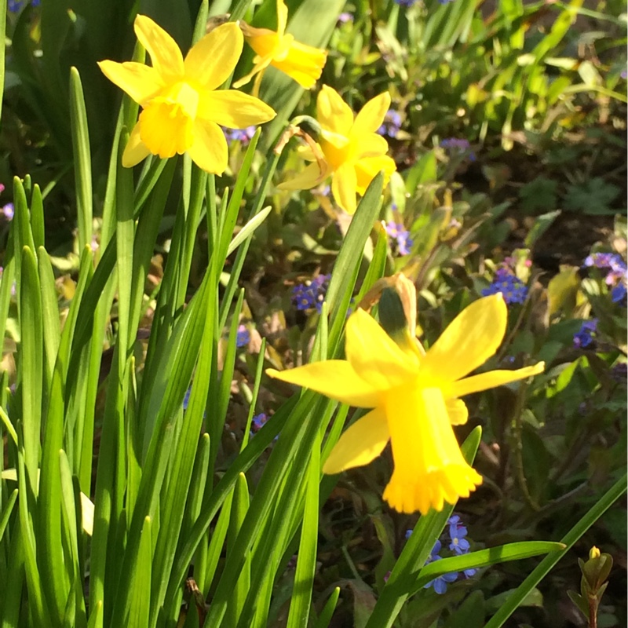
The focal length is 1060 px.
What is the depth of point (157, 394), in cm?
28.0
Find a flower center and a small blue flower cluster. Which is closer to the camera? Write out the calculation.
Flower center: pixel (169, 121), depth ~ 24.8 cm
Small blue flower cluster: pixel (455, 548), depth ~ 33.9 cm
Compare the depths: 24.8 < 33.9
Closer: flower center
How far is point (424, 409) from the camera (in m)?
0.221
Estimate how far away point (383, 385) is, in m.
0.222
